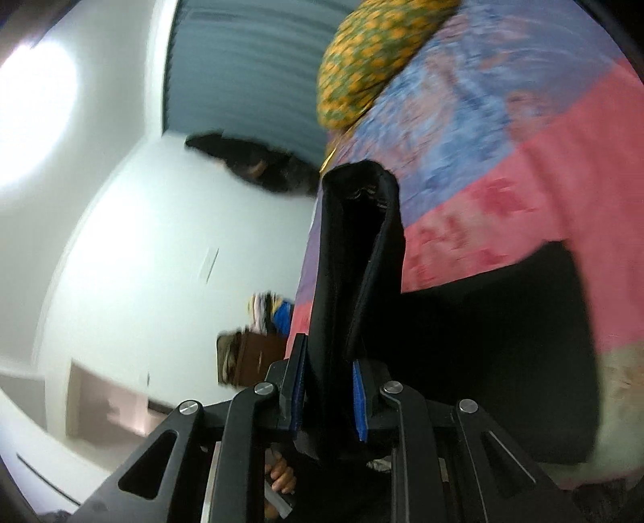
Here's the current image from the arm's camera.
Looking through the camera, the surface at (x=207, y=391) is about 1.63 m away.
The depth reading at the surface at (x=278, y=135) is 2.31 m.
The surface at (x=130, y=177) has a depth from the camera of 1.93 m.
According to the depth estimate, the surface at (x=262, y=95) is 1.88 m from the camera.
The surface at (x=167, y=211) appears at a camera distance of 2.00 m.
